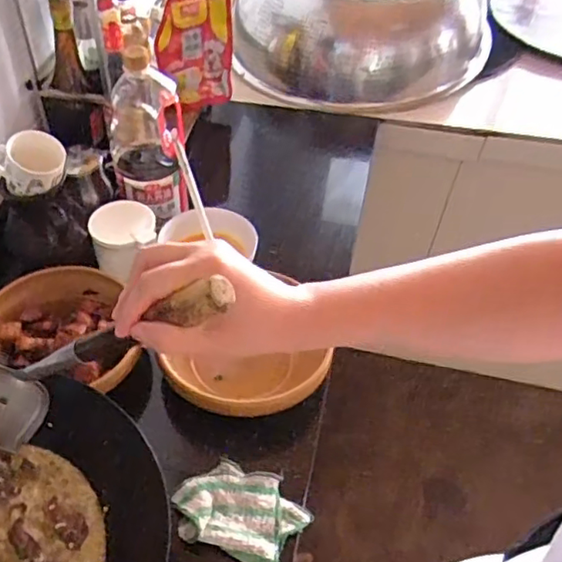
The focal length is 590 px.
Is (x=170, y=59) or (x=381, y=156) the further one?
(x=381, y=156)

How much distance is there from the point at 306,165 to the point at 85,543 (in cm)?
101.8

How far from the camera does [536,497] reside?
1532 mm

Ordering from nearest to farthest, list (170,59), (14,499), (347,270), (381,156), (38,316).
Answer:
(14,499) < (38,316) < (170,59) < (381,156) < (347,270)

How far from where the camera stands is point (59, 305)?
81.4 centimetres

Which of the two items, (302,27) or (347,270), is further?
(347,270)

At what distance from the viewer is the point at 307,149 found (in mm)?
1356

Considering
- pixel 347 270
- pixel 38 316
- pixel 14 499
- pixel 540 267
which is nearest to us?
pixel 540 267

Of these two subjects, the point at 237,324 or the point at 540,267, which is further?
the point at 540,267

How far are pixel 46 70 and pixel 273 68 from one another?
522mm

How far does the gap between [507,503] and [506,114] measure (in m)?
0.922

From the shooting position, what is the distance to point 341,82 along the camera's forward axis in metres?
1.350

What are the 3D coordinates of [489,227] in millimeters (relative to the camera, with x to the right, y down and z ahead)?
(460, -113, 1460)

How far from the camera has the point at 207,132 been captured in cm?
129.2

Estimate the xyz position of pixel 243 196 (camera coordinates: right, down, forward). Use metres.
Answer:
(-0.097, -0.191, 1.410)

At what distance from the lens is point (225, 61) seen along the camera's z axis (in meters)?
1.201

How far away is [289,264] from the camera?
1509 millimetres

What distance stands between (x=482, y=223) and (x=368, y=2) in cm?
53.8

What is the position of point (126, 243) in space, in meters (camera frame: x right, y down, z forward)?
(-0.222, -0.053, 0.831)

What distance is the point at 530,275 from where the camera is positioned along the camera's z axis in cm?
43.3

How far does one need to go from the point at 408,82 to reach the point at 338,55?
15.4cm

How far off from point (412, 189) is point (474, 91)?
0.236 metres

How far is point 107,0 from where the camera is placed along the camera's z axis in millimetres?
1001
